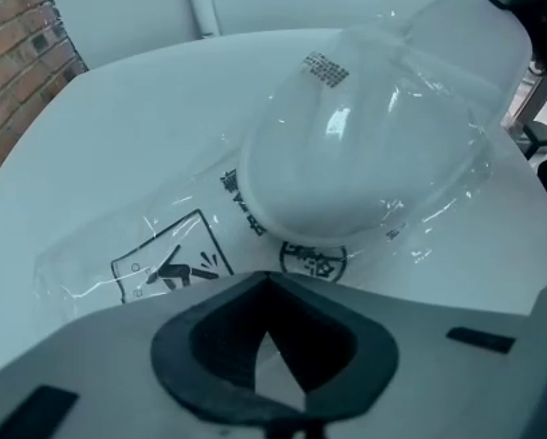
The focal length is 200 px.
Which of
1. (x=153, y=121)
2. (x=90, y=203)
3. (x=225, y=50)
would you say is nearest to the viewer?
(x=90, y=203)

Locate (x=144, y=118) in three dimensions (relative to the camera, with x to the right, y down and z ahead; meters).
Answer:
(-0.150, -0.110, 0.188)

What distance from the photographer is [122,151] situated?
0.167 meters

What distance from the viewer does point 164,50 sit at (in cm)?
28.8

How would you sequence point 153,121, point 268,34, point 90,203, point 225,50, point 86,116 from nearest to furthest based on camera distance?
point 90,203
point 153,121
point 86,116
point 225,50
point 268,34

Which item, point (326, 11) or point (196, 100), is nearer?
point (196, 100)

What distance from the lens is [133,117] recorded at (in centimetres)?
19.1

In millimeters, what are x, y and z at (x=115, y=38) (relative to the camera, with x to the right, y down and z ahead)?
(-406, -439, 299)

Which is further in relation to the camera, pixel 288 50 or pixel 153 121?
pixel 288 50

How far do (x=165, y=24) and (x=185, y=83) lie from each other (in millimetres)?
307

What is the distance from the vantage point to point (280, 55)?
0.235 metres

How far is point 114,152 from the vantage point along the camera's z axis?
0.550ft

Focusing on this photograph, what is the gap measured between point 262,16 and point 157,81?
0.301 meters

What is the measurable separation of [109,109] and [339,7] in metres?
0.502

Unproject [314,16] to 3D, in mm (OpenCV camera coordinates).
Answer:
(99, -443, 308)

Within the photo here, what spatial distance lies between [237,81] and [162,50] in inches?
10.56

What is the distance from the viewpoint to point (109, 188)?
150mm

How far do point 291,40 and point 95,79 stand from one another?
1.348ft

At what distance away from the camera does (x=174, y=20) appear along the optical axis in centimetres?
29.1

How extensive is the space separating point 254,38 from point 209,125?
10.21 inches

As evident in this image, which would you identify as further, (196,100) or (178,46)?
(178,46)

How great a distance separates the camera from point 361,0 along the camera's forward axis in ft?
0.866

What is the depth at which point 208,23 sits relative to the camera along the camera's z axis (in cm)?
29.7
